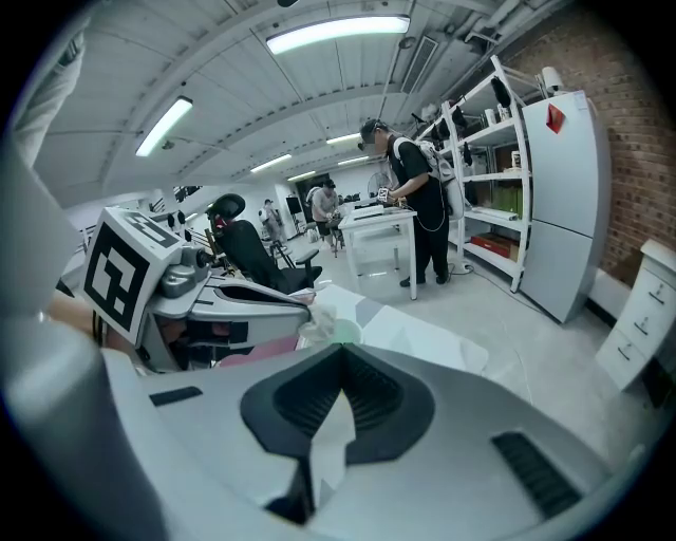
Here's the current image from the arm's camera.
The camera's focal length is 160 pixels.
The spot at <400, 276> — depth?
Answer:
182.8 cm.
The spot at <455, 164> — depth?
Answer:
146.0 cm.
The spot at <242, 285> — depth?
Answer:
15.3 cm.
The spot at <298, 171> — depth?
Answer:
462.3 cm.
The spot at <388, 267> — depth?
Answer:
210.1 cm.
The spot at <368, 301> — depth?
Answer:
35.4 cm.
